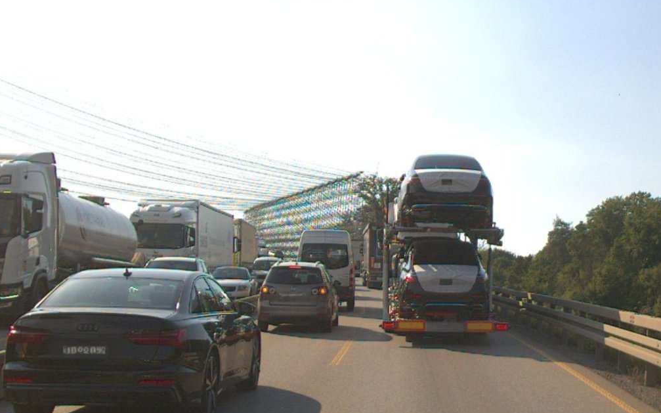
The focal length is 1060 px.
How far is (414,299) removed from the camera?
20687 mm

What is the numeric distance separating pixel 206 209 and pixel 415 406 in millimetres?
37895

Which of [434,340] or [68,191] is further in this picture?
[68,191]

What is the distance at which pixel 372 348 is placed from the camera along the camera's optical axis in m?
19.8

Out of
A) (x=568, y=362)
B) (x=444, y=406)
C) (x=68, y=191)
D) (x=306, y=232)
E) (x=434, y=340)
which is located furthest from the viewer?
(x=306, y=232)

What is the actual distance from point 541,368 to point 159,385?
27.3 feet

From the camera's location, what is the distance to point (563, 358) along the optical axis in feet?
58.6

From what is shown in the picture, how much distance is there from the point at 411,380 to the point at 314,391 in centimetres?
176

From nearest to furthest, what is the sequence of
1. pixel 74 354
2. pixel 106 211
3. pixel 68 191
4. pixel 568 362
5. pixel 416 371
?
pixel 74 354 → pixel 416 371 → pixel 568 362 → pixel 68 191 → pixel 106 211

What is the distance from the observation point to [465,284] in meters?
20.5

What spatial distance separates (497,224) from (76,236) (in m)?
12.5

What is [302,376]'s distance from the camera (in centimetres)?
1484

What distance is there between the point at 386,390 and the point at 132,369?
4719 millimetres

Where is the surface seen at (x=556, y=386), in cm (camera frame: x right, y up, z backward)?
(297, -226, -1370)

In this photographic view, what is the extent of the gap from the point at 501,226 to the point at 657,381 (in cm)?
689

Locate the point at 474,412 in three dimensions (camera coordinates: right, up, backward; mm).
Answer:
(1553, -2113, -11281)

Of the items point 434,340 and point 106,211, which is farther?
point 106,211

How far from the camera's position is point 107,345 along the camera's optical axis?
373 inches

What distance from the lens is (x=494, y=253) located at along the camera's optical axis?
79.3 ft

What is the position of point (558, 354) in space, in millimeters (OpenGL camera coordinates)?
(4040, -2503, -18465)

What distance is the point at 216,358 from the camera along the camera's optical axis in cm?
1065

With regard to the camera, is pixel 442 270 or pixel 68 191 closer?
pixel 442 270

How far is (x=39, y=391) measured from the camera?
937 centimetres
